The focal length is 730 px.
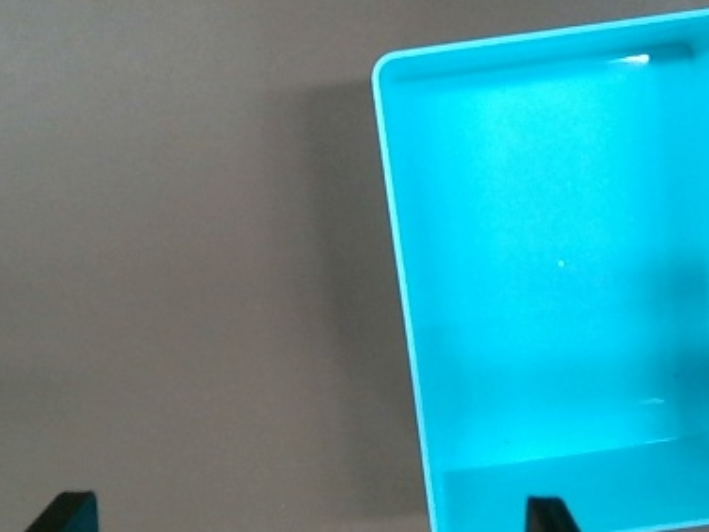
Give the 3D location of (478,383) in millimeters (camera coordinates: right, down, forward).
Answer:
(92, 87, 543)

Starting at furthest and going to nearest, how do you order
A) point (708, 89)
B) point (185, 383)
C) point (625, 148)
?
point (185, 383), point (625, 148), point (708, 89)

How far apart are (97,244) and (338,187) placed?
17.9cm

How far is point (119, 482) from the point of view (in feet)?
1.85

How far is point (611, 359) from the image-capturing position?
1.764 ft

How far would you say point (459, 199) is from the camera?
0.52m

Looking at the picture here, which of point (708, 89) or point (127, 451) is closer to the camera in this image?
point (708, 89)

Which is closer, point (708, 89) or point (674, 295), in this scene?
point (708, 89)

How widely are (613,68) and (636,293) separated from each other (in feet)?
0.53

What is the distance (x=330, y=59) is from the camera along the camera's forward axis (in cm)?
50.2

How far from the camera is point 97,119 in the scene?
20.15 inches

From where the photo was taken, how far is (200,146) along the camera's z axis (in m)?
0.52

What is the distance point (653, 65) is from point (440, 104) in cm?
15.1

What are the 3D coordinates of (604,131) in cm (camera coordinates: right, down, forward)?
(17.6, -9.5, 50.8)

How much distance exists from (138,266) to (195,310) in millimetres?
51

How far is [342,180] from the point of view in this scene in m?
0.52

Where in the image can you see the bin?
(400,266)

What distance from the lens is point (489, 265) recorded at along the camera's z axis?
0.53 metres
